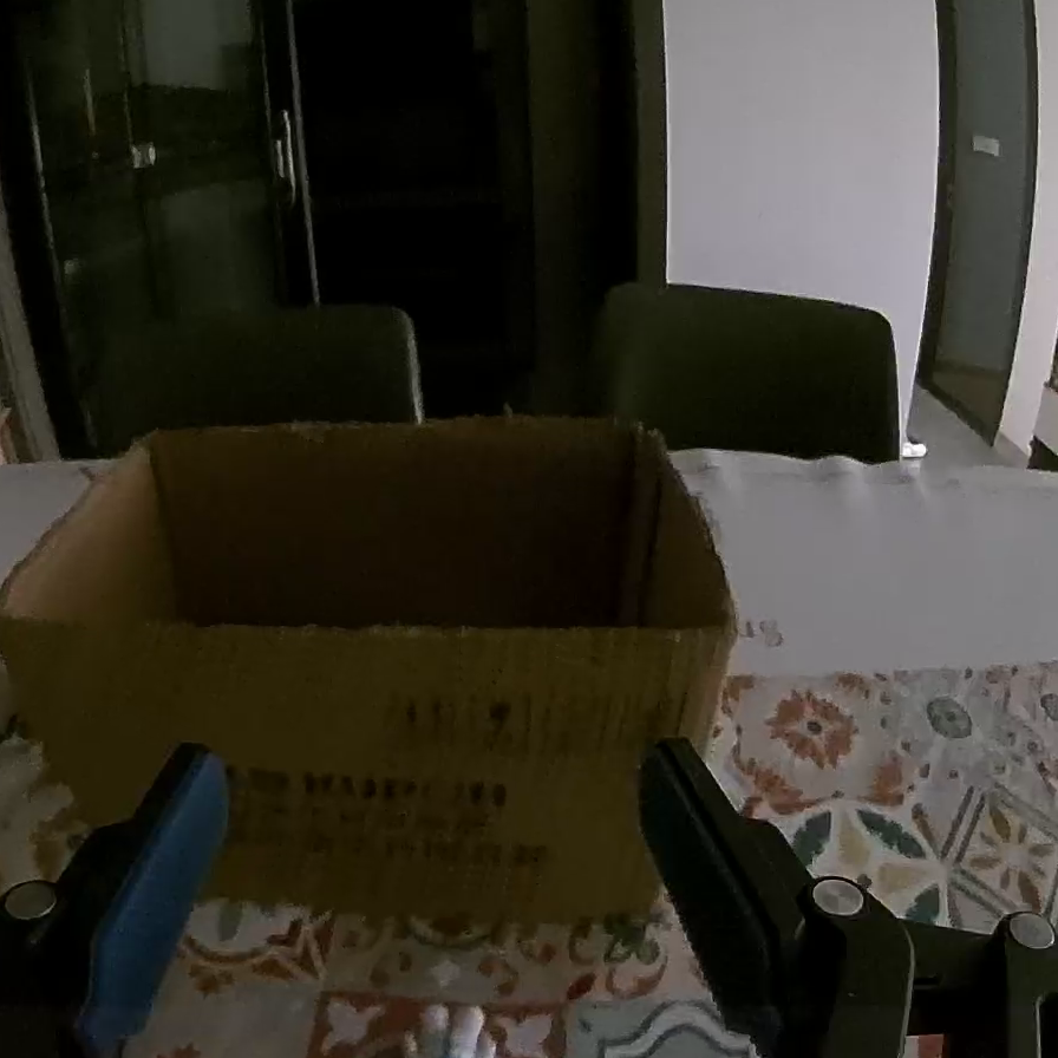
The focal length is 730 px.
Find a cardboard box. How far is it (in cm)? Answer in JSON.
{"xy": [433, 642], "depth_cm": 18.4}
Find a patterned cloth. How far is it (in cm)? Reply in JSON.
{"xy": [598, 1016], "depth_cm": 22.6}
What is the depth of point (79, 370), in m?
1.638
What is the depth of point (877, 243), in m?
1.164
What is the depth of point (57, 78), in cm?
123.6
